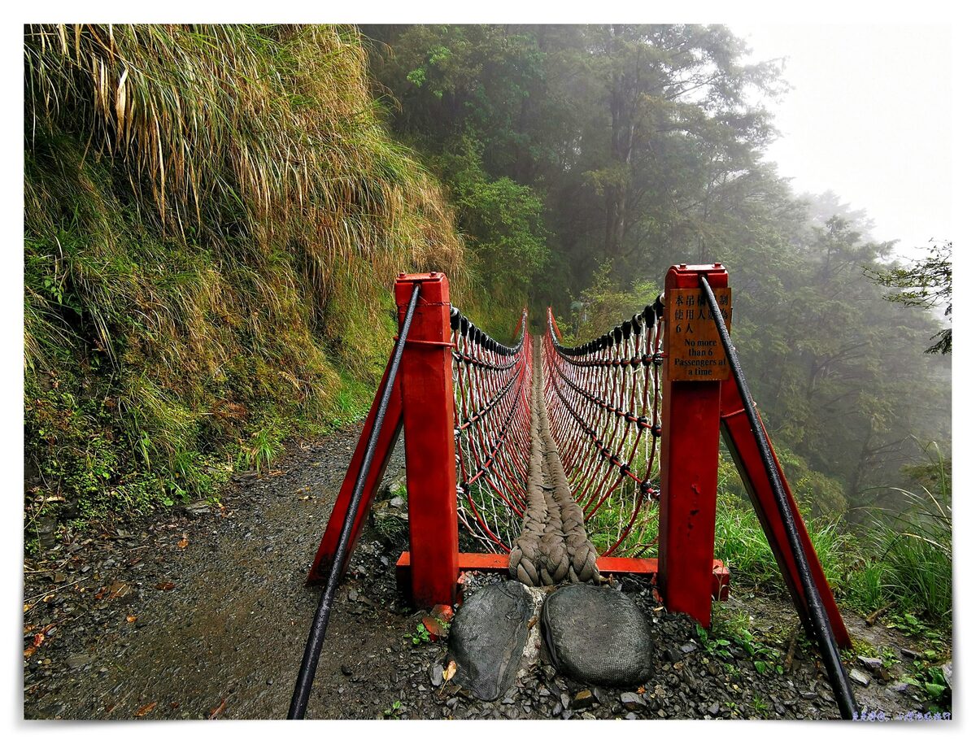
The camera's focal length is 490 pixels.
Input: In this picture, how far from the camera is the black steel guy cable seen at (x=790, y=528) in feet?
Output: 5.5
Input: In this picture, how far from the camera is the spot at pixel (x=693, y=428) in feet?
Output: 7.9
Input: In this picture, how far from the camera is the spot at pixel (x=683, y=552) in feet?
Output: 8.1
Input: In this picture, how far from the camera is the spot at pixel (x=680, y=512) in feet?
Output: 8.0
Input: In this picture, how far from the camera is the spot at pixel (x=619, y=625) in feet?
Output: 7.6
